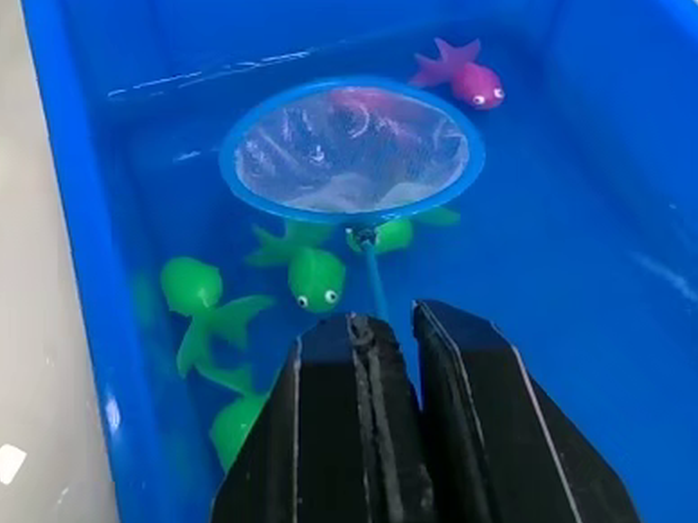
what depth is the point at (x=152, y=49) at 245 millimeters
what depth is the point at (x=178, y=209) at 235 millimeters
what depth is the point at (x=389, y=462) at 64 millimeters
